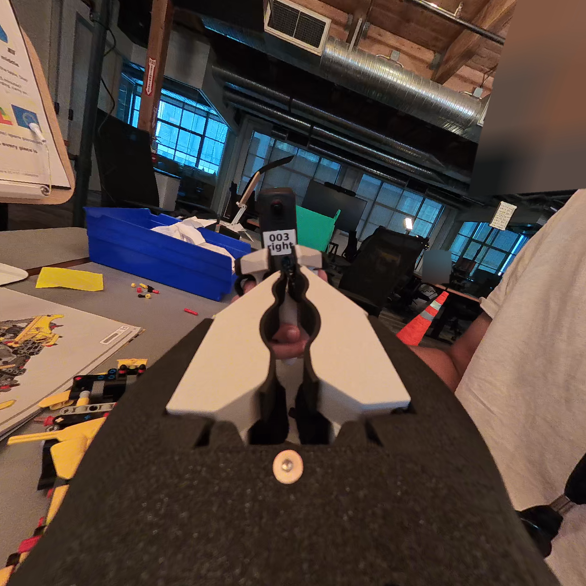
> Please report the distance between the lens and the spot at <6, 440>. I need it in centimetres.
approximately 18.3 centimeters
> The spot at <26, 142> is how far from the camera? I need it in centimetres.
approximately 32.7 centimeters
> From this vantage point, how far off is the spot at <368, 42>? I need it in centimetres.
approximately 331.5 centimeters
